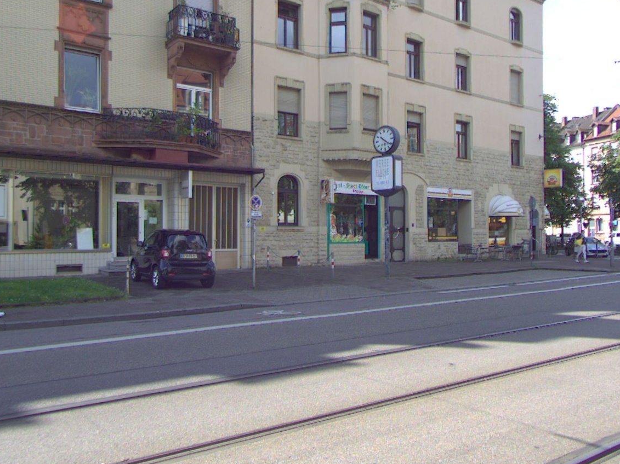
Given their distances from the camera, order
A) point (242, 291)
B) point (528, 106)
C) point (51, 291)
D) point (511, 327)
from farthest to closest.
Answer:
point (528, 106), point (242, 291), point (51, 291), point (511, 327)

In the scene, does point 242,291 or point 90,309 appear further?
point 242,291

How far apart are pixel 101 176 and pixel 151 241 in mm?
4522

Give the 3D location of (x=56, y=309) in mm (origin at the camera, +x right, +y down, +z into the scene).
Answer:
(-4836, 1436, 9926)

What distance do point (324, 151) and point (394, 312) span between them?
13.2 m

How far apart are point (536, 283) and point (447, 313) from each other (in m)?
8.72

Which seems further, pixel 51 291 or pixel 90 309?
pixel 51 291

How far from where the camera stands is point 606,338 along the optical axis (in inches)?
313

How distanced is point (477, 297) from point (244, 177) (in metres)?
10.4

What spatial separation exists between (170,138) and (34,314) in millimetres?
9141

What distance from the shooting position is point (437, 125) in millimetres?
28015

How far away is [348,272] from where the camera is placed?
18665mm

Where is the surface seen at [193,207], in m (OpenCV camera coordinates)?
(-4.26, -0.86, 19.42)

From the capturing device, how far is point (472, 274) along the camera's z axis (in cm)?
2105

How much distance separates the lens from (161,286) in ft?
44.4

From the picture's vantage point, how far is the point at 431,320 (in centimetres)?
939

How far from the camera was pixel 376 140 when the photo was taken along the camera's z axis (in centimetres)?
1938

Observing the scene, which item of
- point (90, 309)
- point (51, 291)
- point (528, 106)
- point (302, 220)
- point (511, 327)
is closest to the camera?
point (511, 327)

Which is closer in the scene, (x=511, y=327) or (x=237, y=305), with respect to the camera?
(x=511, y=327)

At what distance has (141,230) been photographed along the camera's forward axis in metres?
18.5

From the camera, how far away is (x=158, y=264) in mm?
13876

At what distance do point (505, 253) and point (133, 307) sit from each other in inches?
999

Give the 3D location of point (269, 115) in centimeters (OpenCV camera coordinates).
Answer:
(-163, -445, 2122)
